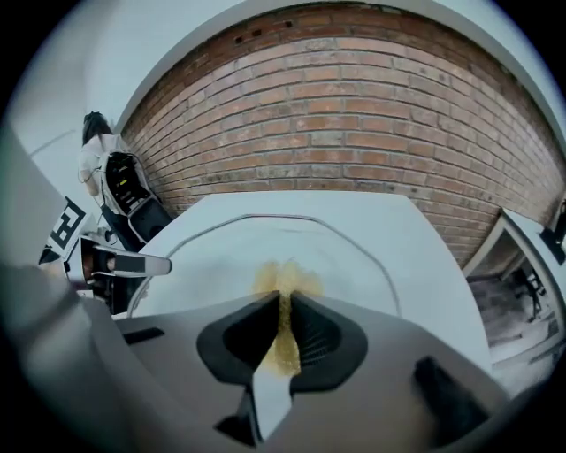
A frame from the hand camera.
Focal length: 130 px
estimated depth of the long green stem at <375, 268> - no long green stem in view
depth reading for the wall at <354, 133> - 389 millimetres
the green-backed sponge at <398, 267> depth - no green-backed sponge visible
